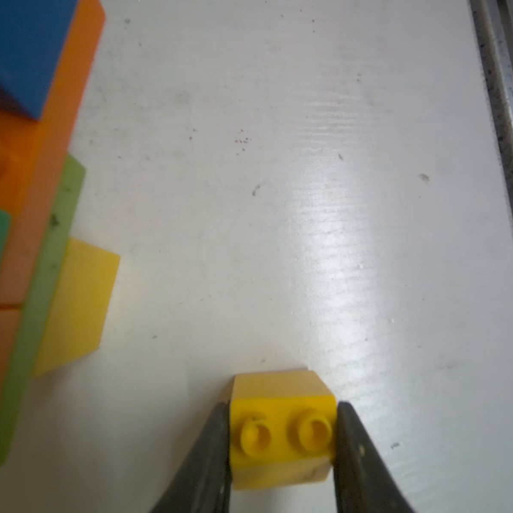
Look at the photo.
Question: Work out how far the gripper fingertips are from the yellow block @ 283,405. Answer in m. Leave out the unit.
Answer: 0.015

